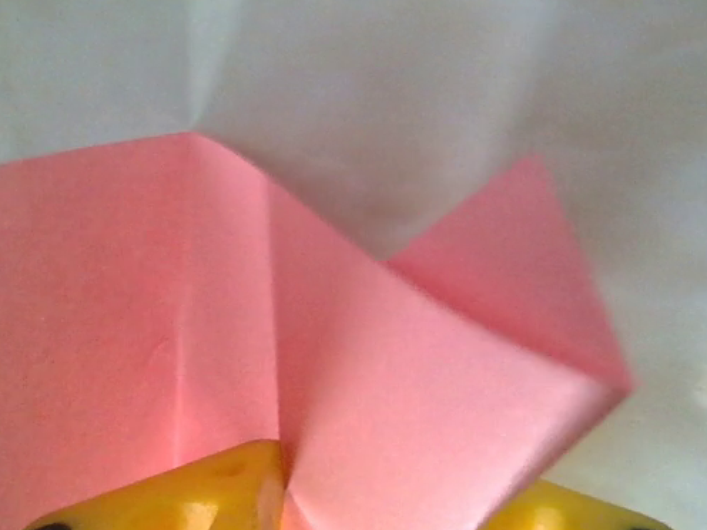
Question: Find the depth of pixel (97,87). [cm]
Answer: About 9.7 cm

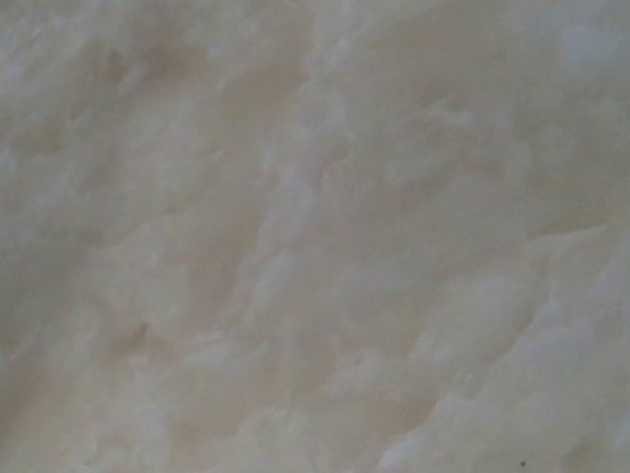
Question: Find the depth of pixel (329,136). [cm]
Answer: About 27.4 cm

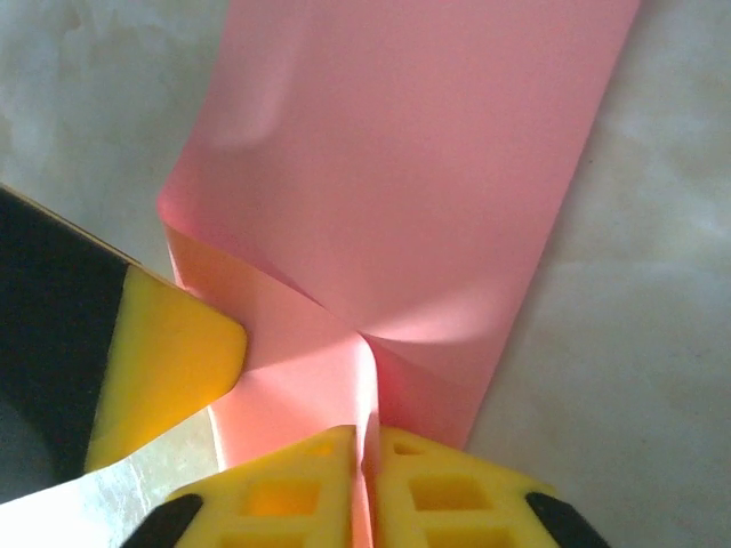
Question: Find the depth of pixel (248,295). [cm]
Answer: About 11.1 cm

